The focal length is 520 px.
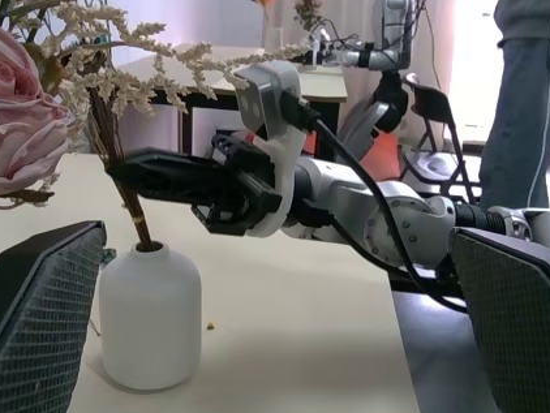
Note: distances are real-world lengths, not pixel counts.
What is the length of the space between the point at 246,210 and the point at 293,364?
0.138 m

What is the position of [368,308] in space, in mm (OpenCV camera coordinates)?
(86, 94, 482)

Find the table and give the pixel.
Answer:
(308, 323)

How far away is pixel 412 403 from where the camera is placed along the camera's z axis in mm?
373

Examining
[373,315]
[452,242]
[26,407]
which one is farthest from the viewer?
[373,315]

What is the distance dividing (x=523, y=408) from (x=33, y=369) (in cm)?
7.0

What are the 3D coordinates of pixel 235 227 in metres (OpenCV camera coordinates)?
(-0.027, 0.014, 0.345)

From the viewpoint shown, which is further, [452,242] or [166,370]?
[166,370]

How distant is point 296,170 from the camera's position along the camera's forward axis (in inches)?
14.06

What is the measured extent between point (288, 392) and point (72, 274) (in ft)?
1.037

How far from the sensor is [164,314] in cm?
34.6

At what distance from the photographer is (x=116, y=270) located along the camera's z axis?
34.9 centimetres

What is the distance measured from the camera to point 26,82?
0.449 ft

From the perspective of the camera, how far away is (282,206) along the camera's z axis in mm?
343

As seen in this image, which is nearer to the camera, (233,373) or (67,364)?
(67,364)

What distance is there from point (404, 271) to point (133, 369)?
0.208 meters

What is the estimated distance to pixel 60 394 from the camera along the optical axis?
76mm

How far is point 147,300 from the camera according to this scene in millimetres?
342
